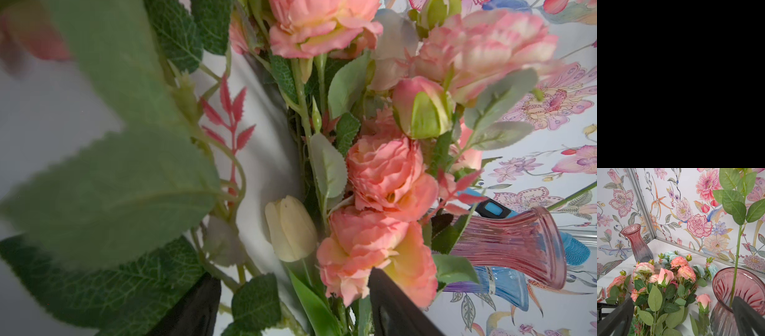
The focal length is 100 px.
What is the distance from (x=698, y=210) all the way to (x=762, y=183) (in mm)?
251

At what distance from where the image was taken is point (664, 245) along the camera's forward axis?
29.39 inches

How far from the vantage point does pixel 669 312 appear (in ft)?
1.034

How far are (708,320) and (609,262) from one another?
2.209 ft

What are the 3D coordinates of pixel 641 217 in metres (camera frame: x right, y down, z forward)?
(-0.301, -0.245, 0.757)

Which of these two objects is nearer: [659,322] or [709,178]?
[659,322]

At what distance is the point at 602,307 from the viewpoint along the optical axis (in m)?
0.308

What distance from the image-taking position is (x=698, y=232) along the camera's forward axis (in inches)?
22.05

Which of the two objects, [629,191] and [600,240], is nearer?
[600,240]

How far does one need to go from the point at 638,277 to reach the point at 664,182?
45.5 cm

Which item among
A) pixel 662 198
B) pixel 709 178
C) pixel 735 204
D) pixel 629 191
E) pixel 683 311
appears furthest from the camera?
pixel 629 191

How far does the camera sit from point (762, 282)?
197 millimetres

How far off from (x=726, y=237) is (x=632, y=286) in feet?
1.660

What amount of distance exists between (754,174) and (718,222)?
248mm

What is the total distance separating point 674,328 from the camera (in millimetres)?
353

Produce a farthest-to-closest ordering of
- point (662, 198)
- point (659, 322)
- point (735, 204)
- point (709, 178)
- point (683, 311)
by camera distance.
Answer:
point (662, 198) → point (709, 178) → point (683, 311) → point (659, 322) → point (735, 204)

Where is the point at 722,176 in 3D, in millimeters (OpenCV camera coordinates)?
(99, -168, 229)

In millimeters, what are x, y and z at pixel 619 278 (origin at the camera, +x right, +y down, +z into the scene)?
(-278, 109, 463)

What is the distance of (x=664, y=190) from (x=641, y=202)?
0.243 m

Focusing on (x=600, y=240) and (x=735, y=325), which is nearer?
(x=735, y=325)

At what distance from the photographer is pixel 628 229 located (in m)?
0.522

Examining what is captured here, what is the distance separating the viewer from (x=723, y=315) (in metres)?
0.231

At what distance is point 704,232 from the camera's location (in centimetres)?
53.5
